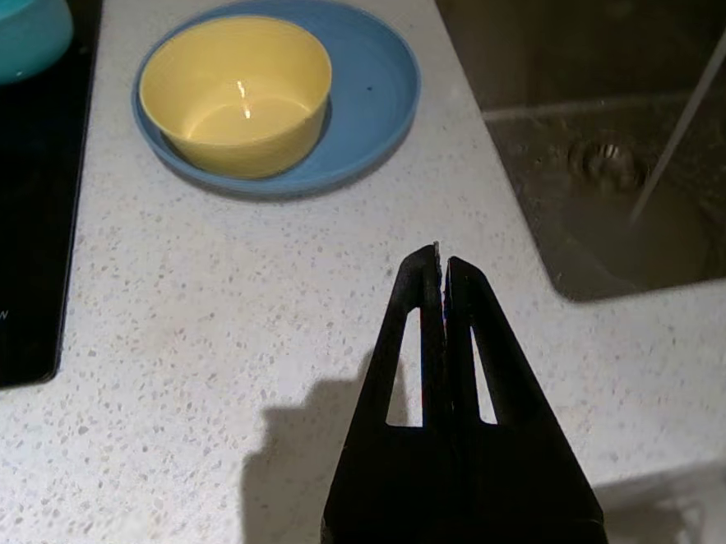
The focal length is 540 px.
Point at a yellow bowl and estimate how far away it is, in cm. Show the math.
Location: (236, 78)
Edges: (142, 74), (324, 112)
Size in pixels = √((324 − 142)² + (112 − 74)²) = 186 px
Physical size ≈ 12.2 cm
Depth = focal length × physical size / size in pixels = 540 × 12.2 / 186 = 35.4 cm
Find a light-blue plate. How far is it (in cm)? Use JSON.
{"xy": [374, 92], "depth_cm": 38.3}
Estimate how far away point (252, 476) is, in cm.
25.9
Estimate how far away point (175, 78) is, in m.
0.36
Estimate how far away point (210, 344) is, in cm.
29.2
